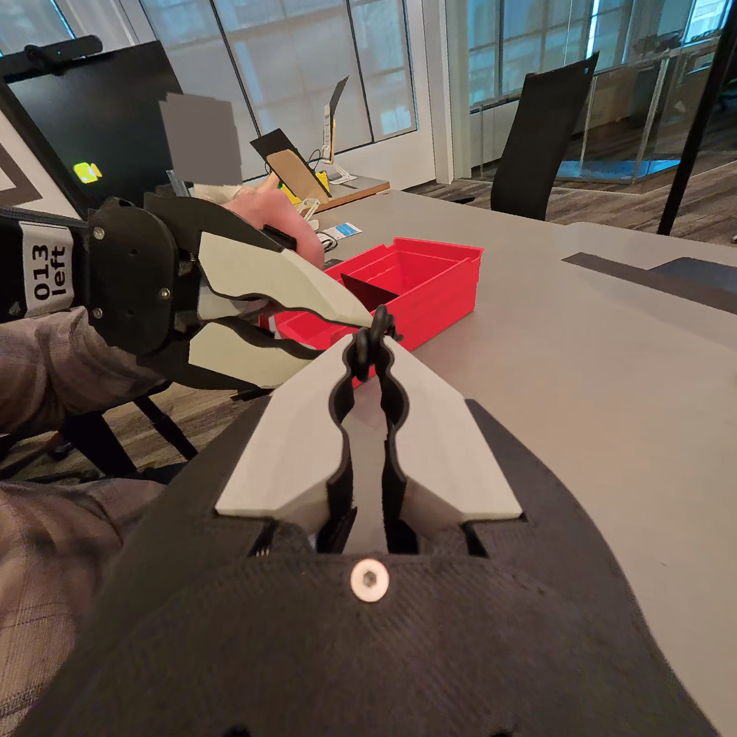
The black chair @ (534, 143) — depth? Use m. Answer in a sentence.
The black chair @ (534, 143) lies at roughly 1.07 meters from the camera.
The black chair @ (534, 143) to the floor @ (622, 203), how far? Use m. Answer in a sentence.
Taking depth into account, the black chair @ (534, 143) and the floor @ (622, 203) are 2.24 meters apart.
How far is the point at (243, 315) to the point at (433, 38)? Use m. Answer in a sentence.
Between the point at (243, 315) and the point at (433, 38), the distance is 5.65 meters.
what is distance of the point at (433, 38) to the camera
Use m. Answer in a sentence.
The point at (433, 38) lies at roughly 3.92 meters from the camera.
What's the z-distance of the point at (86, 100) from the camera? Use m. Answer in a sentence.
The distance from the camera to the point at (86, 100) is 2.48 meters.
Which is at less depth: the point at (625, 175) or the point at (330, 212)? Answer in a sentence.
Of the point at (625, 175) and the point at (330, 212), the lower depth value goes to the point at (330, 212).
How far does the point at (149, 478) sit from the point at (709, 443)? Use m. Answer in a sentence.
A string stretched from the point at (709, 443) to the point at (149, 478) would measure 0.60 meters.
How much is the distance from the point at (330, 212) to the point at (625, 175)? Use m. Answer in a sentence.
The point at (625, 175) lies at a distance from the point at (330, 212) of about 3.14 meters.
